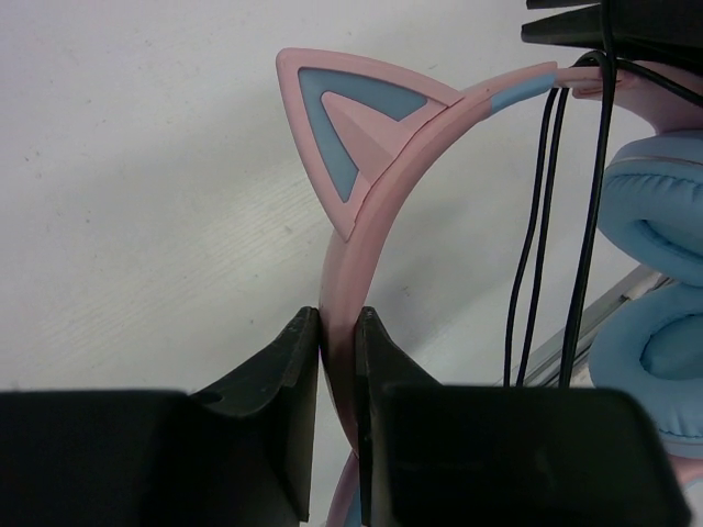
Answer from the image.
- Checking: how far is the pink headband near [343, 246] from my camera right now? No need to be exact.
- 12 centimetres
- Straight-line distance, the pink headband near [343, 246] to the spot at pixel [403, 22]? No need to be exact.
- 34 centimetres
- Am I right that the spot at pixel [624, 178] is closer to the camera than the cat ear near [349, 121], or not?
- no
